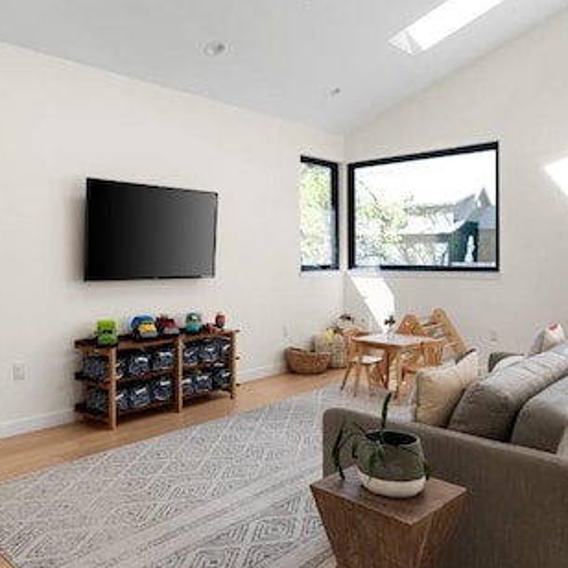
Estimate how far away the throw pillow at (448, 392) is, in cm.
229.3
